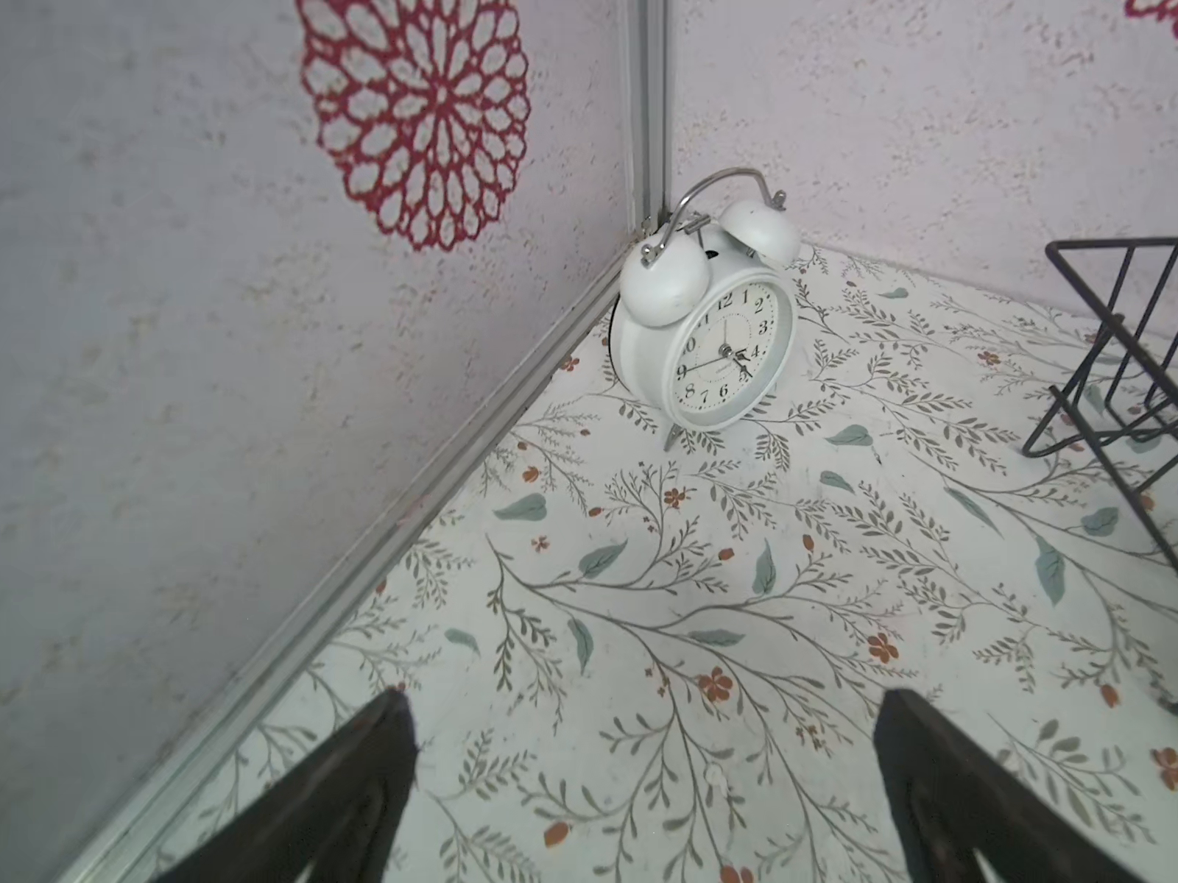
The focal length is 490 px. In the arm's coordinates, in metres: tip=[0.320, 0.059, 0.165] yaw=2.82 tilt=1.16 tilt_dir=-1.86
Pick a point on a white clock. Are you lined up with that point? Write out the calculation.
White clock: at (702, 320)
Where the gripper would land if it went straight down: (672, 811)
Gap right in the image ≈ 0.024 m
Gap up in the image ≈ 0.189 m
Image right, in the arm's axes = (cos(yaw), sin(yaw)) = (cos(2.82), sin(2.82)) = (-0.949, 0.316)
Image up, in the arm's axes = (-sin(yaw), cos(yaw)) = (-0.316, -0.949)
Move = gap right × image right + gap up × image up = 0.024 × (-0.949, 0.316) + 0.189 × (-0.316, -0.949) = (-0.083, -0.172) m
Goal = tip + move = (0.320, 0.059) + (-0.083, -0.172) = (0.237, -0.113) m
Distance to move = √((-0.083)² + (-0.172)²) = 0.191 m
Lined up (within 0.02 m)? 0.191 ≥ 0.02, so no
